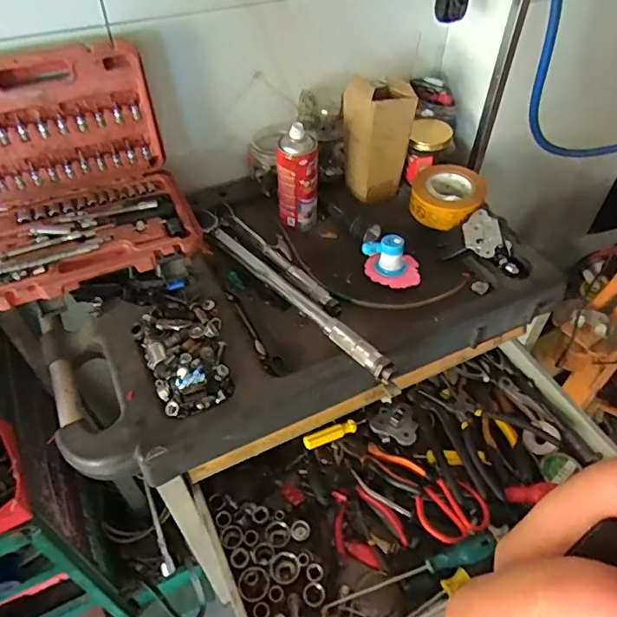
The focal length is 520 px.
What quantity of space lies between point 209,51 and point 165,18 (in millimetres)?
79

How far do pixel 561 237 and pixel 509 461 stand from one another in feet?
2.954

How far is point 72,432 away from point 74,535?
35.2cm

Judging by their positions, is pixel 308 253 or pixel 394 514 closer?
pixel 394 514

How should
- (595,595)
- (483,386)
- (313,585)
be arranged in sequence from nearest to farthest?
(595,595) < (313,585) < (483,386)

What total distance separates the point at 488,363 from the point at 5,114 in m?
0.828

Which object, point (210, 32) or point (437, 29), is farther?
point (437, 29)

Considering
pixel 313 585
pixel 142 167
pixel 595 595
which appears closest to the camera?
pixel 595 595

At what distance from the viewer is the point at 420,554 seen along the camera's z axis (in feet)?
2.362

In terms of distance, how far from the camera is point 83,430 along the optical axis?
627 mm

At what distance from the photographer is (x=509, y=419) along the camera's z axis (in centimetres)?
81.7

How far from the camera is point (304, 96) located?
0.867 meters

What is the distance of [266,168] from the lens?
2.950 feet

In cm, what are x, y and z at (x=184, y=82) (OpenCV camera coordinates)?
(-19.0, -34.5, 79.2)

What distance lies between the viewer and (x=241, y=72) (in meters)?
0.815

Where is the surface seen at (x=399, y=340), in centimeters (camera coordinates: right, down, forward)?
(13.0, 4.6, 73.4)

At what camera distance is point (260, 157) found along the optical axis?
0.892 m

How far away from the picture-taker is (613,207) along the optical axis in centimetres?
141.1

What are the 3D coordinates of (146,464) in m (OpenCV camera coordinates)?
(-0.191, 0.185, 0.613)

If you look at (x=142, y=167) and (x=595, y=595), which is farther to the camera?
(x=142, y=167)

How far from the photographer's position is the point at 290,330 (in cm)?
74.3

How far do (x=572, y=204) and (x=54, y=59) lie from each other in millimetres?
1245

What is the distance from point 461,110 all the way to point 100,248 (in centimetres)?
68.8
